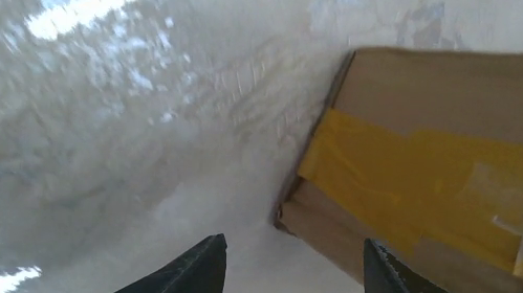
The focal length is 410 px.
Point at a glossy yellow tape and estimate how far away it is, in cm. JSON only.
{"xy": [457, 190], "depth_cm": 15.6}
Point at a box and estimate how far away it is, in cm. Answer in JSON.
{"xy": [492, 165], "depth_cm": 14.9}
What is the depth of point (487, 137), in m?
0.155
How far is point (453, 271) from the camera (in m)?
0.147
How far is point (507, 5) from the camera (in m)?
0.314
